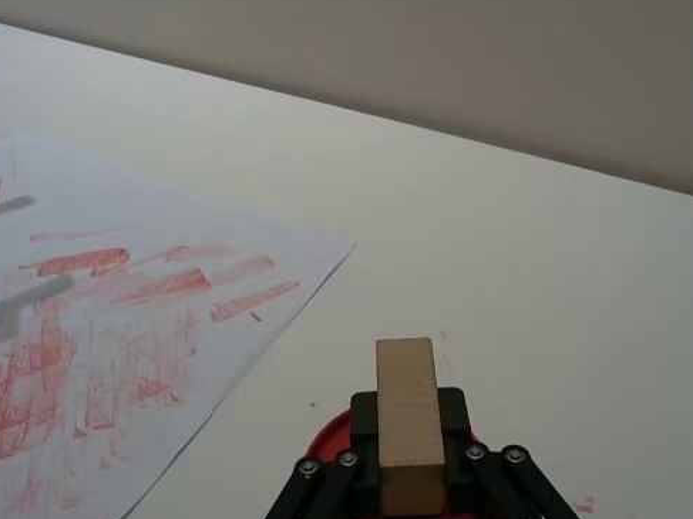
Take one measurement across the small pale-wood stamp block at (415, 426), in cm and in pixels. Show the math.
Actual size ≈ 1.7 cm
Edge pixels: (377, 428), (439, 426)
Size in the image = sqrt((439 - 377)^2 + (428 - 426)^2) = 62 px
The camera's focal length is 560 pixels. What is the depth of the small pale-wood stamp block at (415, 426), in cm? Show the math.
Depth = focal length * actual size / size in the image = 560 * 1.7 / 62 = 15.4 cm
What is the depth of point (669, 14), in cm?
30.4
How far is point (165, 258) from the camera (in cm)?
27.7
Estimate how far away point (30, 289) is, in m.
0.260
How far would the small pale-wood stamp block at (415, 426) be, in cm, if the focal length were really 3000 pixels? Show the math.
Depth = focal length * actual size / size in the image = 3000 * 1.7 / 62 = 82.3 cm
